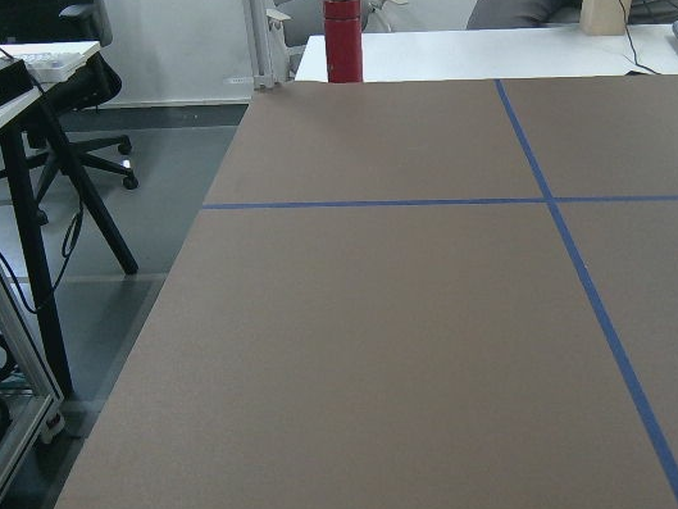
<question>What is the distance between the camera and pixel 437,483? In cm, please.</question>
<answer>39.2</answer>
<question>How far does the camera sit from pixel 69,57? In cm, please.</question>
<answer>148.6</answer>
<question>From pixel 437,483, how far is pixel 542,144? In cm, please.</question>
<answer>52.6</answer>
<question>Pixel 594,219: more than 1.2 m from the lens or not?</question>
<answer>No.</answer>
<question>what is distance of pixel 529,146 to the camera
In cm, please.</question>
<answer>77.3</answer>
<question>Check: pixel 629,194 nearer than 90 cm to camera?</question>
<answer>Yes.</answer>
